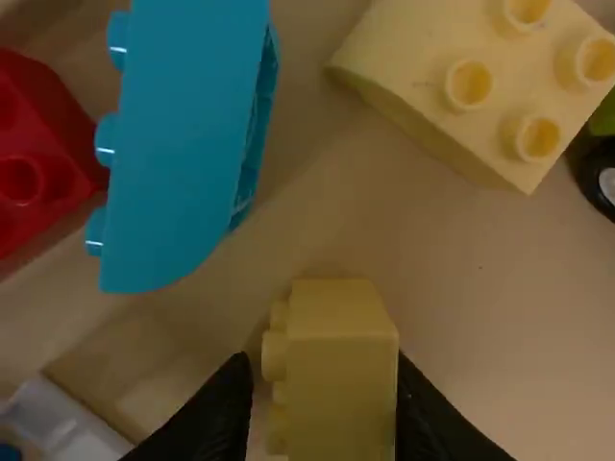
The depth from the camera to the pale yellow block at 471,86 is 6.9 centimetres.
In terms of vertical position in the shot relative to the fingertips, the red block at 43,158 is further up.
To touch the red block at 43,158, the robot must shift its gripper 5.2 centimetres to the left, 5.5 centimetres up and 0.1 centimetres back.
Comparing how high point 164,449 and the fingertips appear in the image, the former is lower.
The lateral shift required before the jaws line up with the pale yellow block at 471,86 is 2.8 centimetres to the right.
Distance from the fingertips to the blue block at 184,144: 6.4 centimetres.
